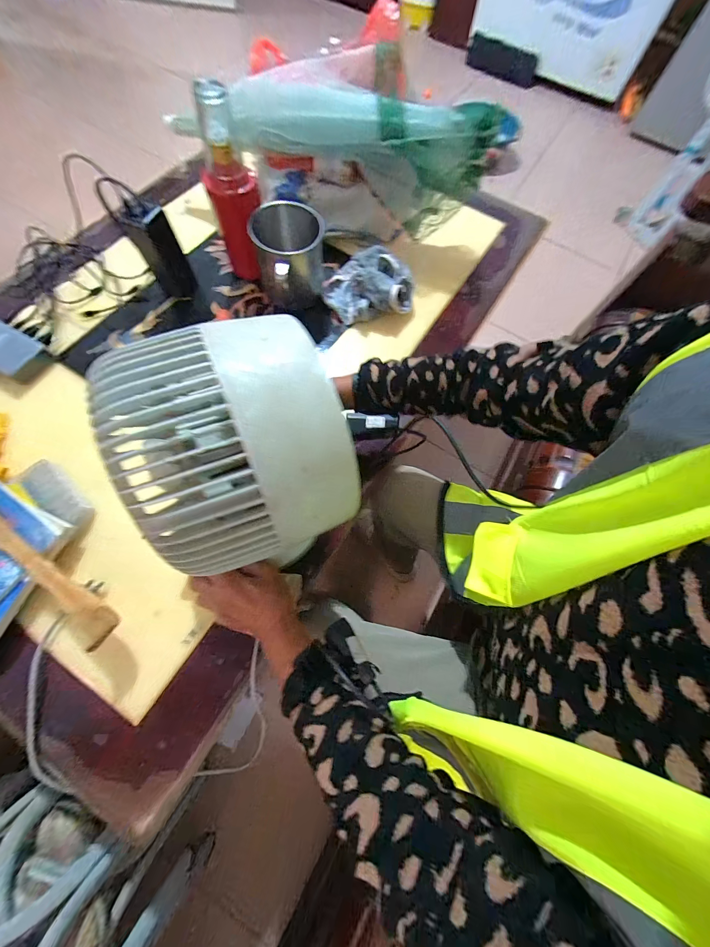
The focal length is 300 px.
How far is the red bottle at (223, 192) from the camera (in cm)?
51.2
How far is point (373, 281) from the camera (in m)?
0.55
